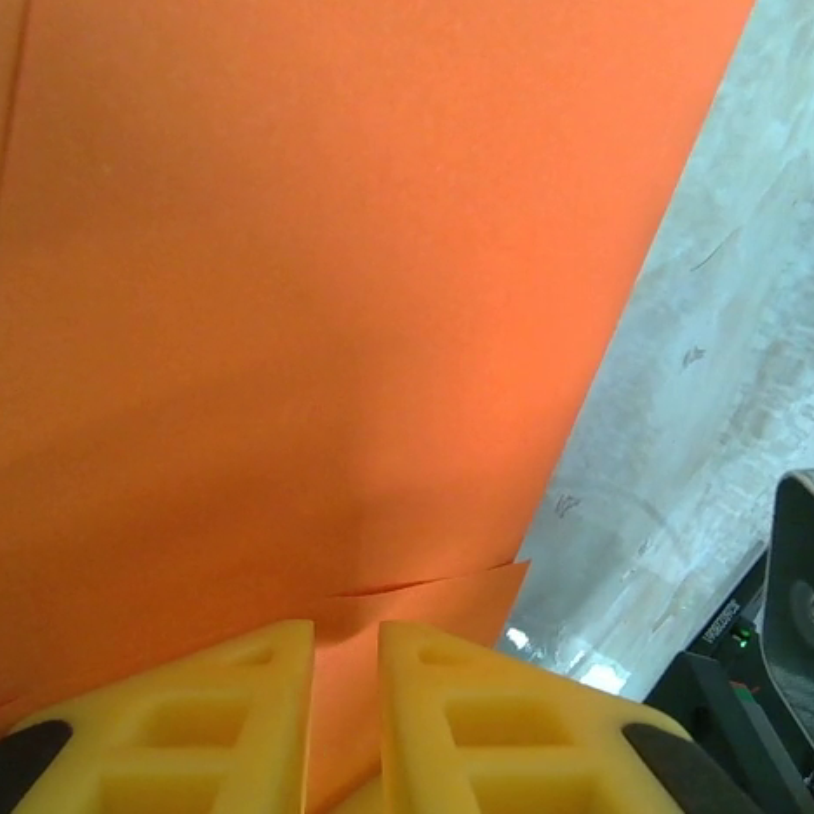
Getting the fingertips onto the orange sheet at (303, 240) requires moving 4 mm to the left, 57 mm up and 6 mm back.
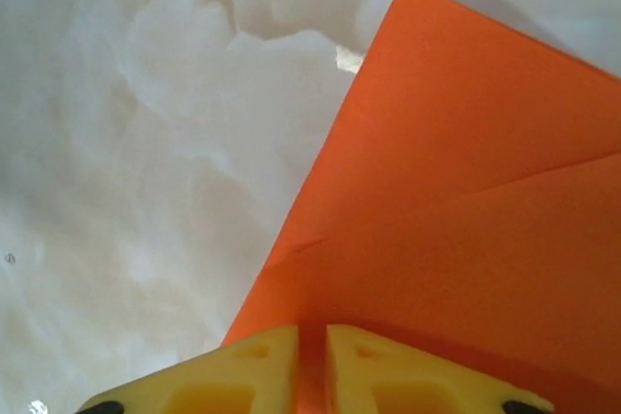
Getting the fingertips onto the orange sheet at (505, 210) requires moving 28 mm to the right, 33 mm up and 5 mm back.
